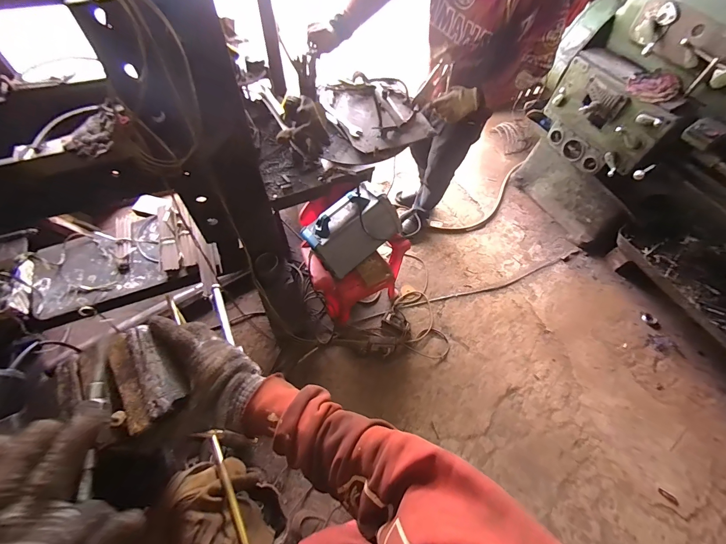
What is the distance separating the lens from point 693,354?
1.470m

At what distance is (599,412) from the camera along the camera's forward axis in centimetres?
137.0

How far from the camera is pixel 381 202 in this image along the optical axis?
4.321ft

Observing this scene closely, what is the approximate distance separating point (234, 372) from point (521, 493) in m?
1.240

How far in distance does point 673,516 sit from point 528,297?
904mm

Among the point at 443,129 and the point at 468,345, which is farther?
the point at 468,345

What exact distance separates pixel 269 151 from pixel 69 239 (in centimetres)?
77.9

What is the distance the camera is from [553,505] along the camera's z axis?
1.184 meters

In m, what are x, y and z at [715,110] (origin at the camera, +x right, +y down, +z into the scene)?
(1.249, -0.572, 1.183)

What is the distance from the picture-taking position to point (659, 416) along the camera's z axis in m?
1.348

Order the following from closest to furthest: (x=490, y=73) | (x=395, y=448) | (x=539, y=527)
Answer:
(x=539, y=527) → (x=395, y=448) → (x=490, y=73)

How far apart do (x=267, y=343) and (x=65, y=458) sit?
113.3cm

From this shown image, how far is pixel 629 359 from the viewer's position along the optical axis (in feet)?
4.810

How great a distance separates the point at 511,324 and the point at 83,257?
1726 millimetres

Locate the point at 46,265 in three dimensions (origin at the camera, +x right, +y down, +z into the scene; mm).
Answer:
(-1017, -22, 1073)

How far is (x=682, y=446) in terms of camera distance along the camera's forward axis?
4.225 feet

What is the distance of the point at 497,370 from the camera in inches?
57.05

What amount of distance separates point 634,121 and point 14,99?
1.967 metres

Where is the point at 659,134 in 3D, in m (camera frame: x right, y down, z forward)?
(1.136, -0.529, 1.282)

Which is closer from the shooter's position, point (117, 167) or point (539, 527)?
point (539, 527)

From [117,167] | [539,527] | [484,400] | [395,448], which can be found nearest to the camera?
[539,527]

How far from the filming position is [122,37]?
0.662m
